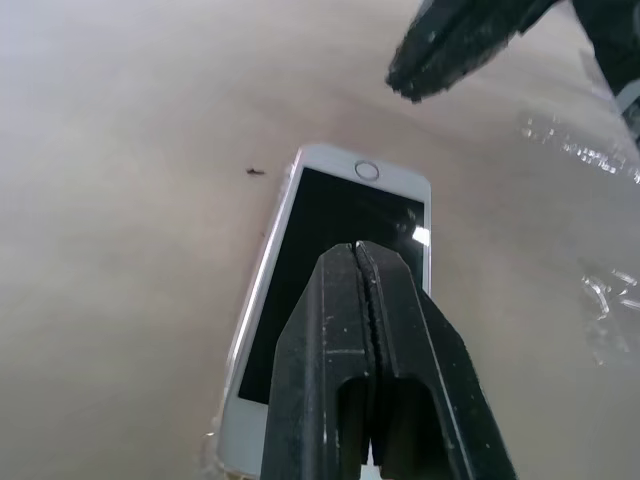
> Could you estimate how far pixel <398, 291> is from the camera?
7 cm.
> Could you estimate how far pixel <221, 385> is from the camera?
10 cm.
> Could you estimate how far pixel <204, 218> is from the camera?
13 cm.
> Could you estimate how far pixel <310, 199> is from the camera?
15 cm.
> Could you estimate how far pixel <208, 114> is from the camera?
17 cm.
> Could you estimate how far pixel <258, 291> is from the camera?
12 cm.
